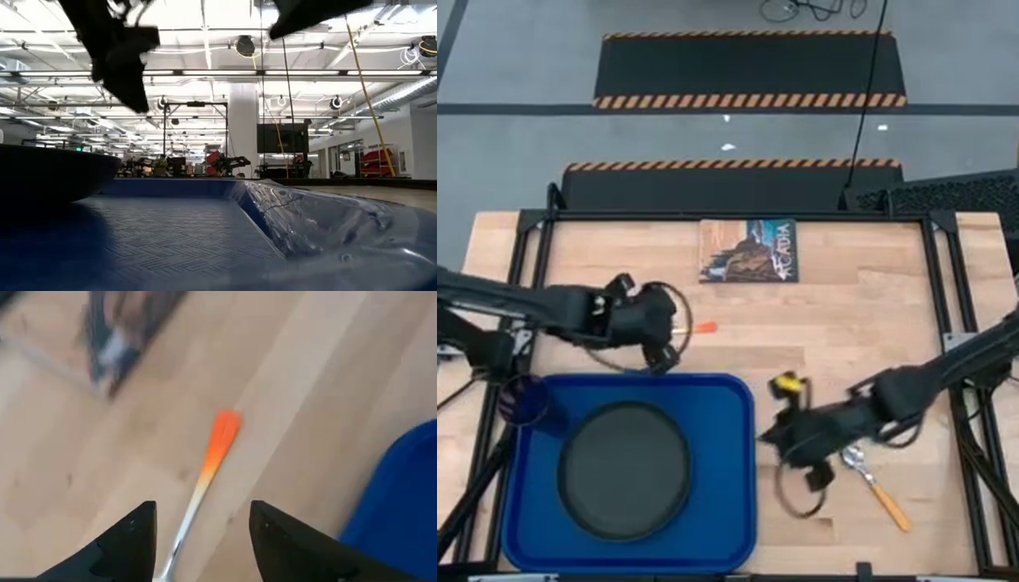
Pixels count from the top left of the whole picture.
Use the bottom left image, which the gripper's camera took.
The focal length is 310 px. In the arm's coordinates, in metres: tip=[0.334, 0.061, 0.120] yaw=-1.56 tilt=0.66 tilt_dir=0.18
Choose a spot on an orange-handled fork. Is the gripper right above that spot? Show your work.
Orange-handled fork: at (212, 452)
Going straight down, the gripper lands at: (212, 539)
Error right in the image ≈ 0.003 m
Error up in the image ≈ 0.069 m
Image right, in the arm's axes = (cos(yaw), sin(yaw)) = (cos(-1.56), sin(-1.56)) = (0.011, -1.000)
Image up, in the arm's axes = (-sin(yaw), cos(yaw)) = (1.000, 0.011)
Move = error right * image right + error up * image up = 0.003 * (0.011, -1.000) + 0.069 * (1.000, 0.011) = (0.069, -0.002) m
Goal = tip + move = (0.334, 0.061) + (0.069, -0.002) = (0.403, 0.059) m
Length of the move = sqrt(0.069^2 + (-0.002)^2) = 0.069 m
Lined up (within 0.02 m)? 0.069 >= 0.02, so no
